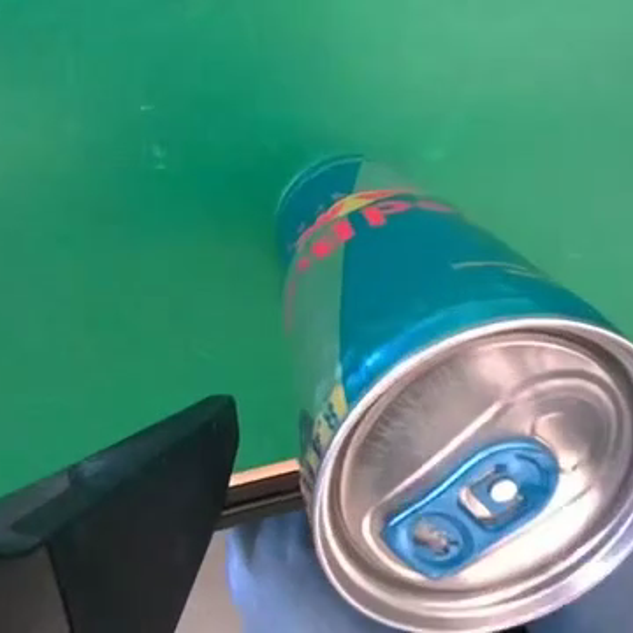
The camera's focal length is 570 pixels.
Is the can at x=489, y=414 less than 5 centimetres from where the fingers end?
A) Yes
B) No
A
